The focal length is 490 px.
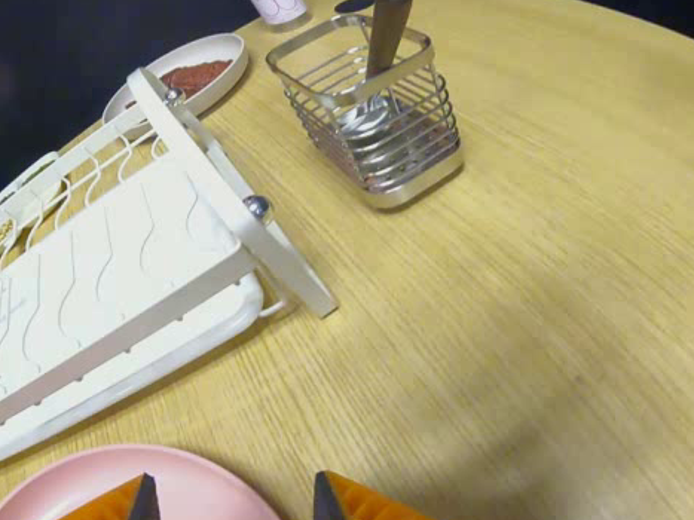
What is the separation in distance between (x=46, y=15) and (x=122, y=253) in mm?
493

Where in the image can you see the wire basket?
(367, 109)

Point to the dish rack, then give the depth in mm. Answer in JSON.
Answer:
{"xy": [63, 311], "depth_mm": 325}

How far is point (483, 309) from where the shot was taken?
0.727 feet

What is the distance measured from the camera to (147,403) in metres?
0.253

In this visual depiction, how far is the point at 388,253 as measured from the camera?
0.875 feet

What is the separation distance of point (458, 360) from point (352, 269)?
0.284ft

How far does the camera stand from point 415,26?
1.451ft

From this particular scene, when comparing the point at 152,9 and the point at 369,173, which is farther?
the point at 152,9

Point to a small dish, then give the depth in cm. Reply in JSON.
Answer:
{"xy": [196, 76], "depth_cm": 51.2}

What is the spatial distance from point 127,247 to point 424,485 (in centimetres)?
29.1

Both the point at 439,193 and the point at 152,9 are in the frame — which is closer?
the point at 439,193

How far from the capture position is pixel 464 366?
0.205m

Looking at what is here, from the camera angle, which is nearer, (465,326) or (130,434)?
(465,326)

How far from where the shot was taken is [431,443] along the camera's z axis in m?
0.185

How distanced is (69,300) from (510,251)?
313mm

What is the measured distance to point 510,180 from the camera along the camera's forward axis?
0.269 metres

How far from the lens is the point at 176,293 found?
0.201 m

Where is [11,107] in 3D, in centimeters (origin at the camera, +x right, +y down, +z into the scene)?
(-48.3, -27.9, 57.0)

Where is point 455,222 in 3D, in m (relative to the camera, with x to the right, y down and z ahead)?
(0.061, -0.024, 0.264)
